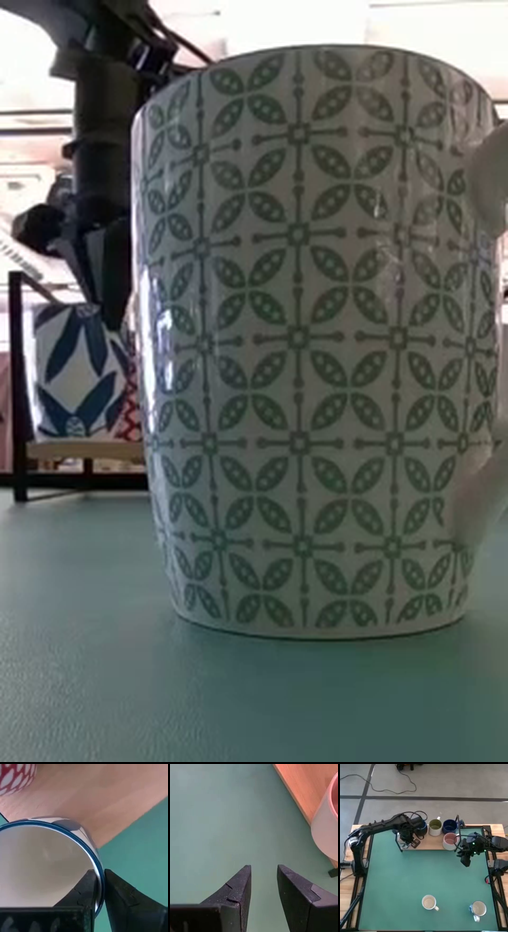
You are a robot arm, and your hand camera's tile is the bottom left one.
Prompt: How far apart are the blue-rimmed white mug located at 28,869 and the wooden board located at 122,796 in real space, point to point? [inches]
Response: 4.9

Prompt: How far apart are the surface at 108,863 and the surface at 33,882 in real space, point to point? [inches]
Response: 5.2

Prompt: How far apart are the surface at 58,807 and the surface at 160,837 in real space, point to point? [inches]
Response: 6.1

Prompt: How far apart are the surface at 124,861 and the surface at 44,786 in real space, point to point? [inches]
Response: 6.1

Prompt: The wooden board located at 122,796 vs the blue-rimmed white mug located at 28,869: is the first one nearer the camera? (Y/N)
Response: N

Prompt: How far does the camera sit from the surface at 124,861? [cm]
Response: 23.7

